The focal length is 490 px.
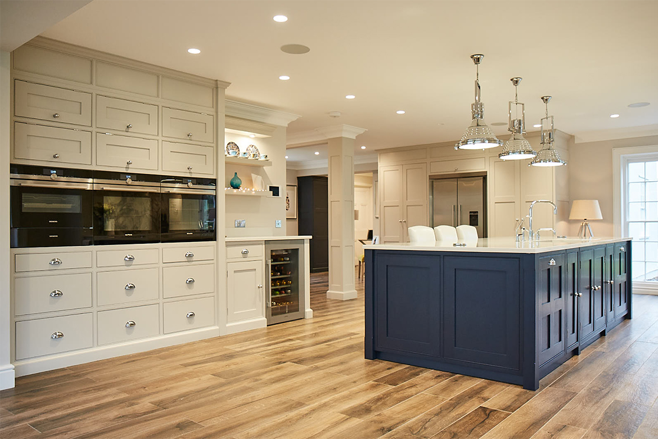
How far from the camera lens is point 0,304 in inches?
130

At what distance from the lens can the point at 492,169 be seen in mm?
7953

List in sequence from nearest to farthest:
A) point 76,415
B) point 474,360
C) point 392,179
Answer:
point 76,415, point 474,360, point 392,179

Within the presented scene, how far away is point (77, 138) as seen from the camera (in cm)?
382

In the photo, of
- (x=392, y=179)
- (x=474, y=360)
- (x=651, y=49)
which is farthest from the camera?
(x=392, y=179)

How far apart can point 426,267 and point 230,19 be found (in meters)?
2.24

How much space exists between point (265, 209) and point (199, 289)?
1629 millimetres

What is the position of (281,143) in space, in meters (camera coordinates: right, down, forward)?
(-0.60, -0.96, 6.25)

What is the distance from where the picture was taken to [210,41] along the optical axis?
149 inches

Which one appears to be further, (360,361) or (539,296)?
(360,361)

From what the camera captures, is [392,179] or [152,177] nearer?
[152,177]

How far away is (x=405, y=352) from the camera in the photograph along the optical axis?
3740mm

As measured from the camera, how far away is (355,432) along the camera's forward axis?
8.26 ft

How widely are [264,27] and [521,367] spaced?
9.59 ft

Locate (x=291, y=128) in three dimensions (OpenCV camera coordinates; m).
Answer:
(-0.56, -1.33, 7.22)

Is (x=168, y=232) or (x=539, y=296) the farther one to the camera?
(x=168, y=232)

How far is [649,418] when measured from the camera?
271 centimetres

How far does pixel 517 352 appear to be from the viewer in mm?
3219

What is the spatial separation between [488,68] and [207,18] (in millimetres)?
2549

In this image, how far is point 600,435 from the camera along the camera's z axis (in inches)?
97.9

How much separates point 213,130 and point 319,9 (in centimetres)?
199

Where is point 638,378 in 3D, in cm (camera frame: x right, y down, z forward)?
(216, 111, 343)

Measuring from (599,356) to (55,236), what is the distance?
4386 millimetres
